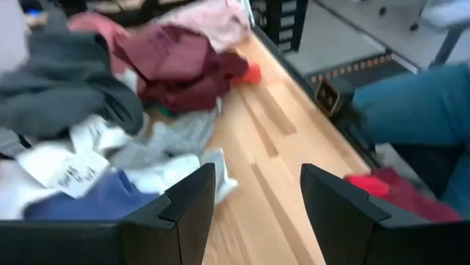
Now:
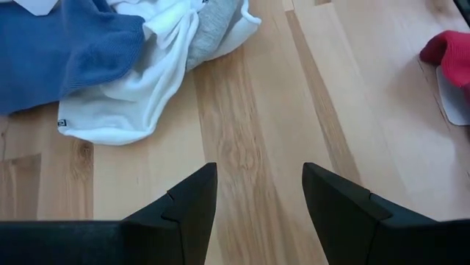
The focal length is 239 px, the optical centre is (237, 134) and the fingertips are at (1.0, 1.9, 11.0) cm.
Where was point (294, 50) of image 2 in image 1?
[262, 194]
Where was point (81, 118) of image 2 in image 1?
out of view
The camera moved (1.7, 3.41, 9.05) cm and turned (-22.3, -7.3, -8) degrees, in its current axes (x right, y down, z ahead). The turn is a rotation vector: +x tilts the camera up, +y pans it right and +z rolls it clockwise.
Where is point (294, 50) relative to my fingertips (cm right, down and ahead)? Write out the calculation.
Match in image 1: (262, 194)
Lens distortion: small
With the camera's turn undone = (262, 194) rotated by (22.3, 7.3, 8) degrees = (291, 105)
Parallax in y = 105 - 50 = 55 px
Pixels from centre = 105 - 134 = -29 px
Depth = (focal length * move down - pixels from centre * move ahead) / parallax = (239 * 3.41 - (-29) * 9.05) / 55 = (814.99 - (-262.45)) / 55 = 1077.44 / 55 = 19.6 cm
Right of the camera = (x - centre x) * depth / focal length = (294 - 237) * 19.6 / 239 = 4.7 cm
Down from the camera = (y - centre y) * depth / focal length = (50 - 134) * 19.6 / 239 = -6.9 cm
Offset = (right, down, depth) - fingertips = (4.7, -6.9, 19.6) - (1.0, 1.9, 11.0) = (3.7, -8.8, 8.6) cm
Between the fingers? no
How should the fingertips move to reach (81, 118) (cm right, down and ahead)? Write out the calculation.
Match in image 1: out of view, so can't triangulate
Estimated depth ~ 17.8 cm
Right of the camera ~ -11.8 cm
Down from the camera ~ -1.2 cm
Offset = (right, down, depth) - fingertips = (-11.8, -1.2, 17.8) - (1.0, 1.9, 11.0) = (-12.8, -3.1, 6.8) cm
Between the fingers? no
